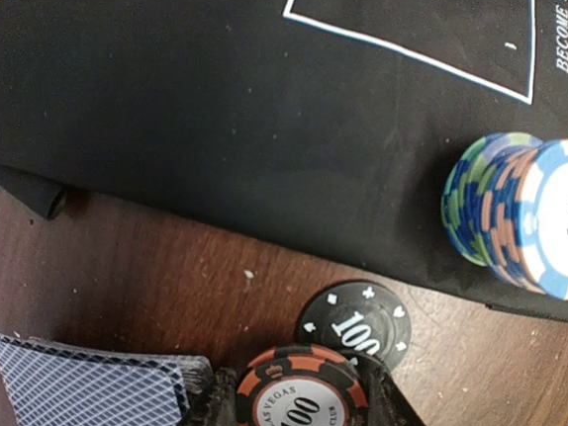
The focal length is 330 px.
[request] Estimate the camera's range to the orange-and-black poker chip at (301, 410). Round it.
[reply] About 0.08 m from the camera.
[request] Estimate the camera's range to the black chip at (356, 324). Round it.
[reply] About 0.10 m from the camera.
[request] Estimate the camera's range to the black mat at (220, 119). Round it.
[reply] About 0.10 m from the camera.
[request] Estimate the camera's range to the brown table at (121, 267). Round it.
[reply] About 0.11 m from the camera.
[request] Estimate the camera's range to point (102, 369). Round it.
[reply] About 0.08 m from the camera.
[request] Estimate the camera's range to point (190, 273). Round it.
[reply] About 0.11 m from the camera.
